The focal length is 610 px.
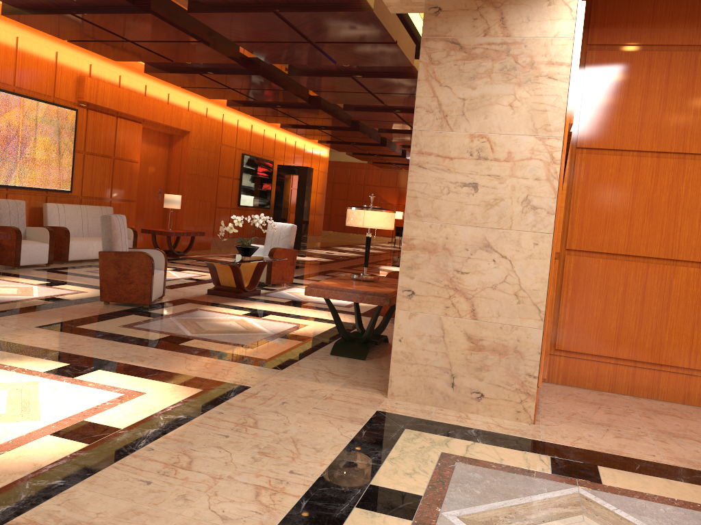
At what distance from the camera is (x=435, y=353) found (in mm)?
3962

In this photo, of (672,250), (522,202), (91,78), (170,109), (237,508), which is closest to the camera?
(237,508)

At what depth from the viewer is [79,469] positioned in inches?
103

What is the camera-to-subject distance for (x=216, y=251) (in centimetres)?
1483

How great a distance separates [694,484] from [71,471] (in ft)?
9.82

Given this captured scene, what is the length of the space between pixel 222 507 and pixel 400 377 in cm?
183

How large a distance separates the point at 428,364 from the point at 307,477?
4.72 feet

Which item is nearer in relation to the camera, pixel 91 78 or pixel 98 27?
pixel 98 27

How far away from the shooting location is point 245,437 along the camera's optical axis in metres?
3.15

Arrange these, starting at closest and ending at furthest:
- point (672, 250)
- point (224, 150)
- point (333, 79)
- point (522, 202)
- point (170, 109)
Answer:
1. point (522, 202)
2. point (672, 250)
3. point (333, 79)
4. point (170, 109)
5. point (224, 150)

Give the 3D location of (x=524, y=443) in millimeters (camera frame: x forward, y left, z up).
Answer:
(3435, -983, -1166)

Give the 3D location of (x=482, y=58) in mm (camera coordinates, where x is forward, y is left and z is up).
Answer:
(3852, -841, 1143)

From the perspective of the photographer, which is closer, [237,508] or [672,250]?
[237,508]

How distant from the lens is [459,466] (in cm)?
303

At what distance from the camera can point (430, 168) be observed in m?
3.96

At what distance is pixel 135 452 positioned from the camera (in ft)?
9.37

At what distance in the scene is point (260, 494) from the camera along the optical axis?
255cm

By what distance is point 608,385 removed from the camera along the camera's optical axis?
4727 mm

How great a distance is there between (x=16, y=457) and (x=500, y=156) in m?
3.07

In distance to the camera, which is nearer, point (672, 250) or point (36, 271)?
point (672, 250)

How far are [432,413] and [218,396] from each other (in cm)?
135

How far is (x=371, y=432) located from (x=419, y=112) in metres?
2.03

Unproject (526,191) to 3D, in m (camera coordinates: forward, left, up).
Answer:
(3.78, -1.10, 0.29)
